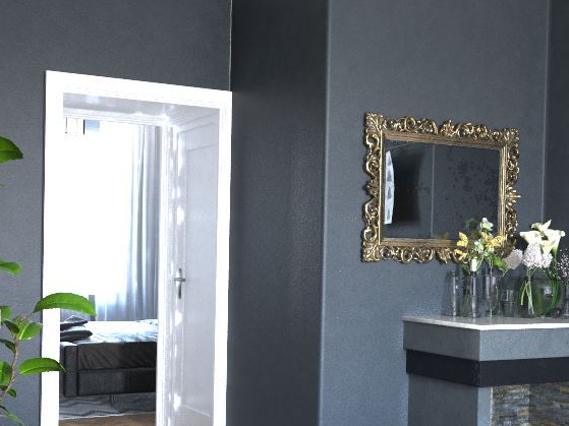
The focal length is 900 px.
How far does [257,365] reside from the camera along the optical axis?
515 cm

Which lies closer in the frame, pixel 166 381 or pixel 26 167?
pixel 26 167

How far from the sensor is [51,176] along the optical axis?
16.5 ft

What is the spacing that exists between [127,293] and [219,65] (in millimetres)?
4937

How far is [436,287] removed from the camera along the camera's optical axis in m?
4.92

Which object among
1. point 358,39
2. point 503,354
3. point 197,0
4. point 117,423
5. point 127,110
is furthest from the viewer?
point 117,423

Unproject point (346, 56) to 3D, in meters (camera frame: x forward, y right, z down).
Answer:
(4.67, 0.32, -0.79)

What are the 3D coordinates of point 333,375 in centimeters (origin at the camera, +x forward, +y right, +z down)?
(458, 25, 83)

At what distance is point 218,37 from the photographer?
5.58 meters

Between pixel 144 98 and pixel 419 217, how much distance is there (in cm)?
176

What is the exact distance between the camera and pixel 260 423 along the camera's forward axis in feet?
16.7

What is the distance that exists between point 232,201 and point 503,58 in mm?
1774

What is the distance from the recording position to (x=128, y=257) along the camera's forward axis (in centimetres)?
999

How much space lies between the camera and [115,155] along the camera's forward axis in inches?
393

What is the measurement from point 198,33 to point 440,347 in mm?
2401

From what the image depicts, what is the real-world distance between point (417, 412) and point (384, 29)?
202 cm

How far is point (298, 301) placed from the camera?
476cm

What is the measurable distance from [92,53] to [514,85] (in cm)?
241

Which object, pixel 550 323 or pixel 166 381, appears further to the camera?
pixel 166 381

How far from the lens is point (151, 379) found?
23.3 ft

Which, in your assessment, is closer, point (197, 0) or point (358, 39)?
point (358, 39)

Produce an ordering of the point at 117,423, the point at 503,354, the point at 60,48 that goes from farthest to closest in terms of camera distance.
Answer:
1. the point at 117,423
2. the point at 60,48
3. the point at 503,354

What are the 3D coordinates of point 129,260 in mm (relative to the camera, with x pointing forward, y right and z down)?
(9980, -1718, 532)
